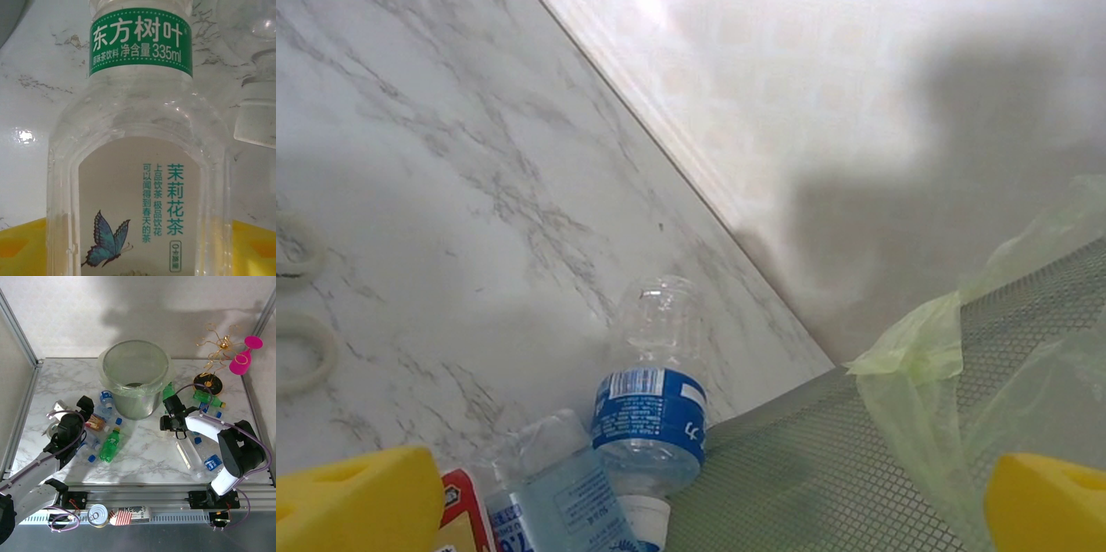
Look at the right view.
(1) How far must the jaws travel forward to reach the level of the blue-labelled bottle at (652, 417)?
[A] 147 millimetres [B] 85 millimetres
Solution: [A]
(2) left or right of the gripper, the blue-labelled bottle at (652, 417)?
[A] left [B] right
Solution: [A]
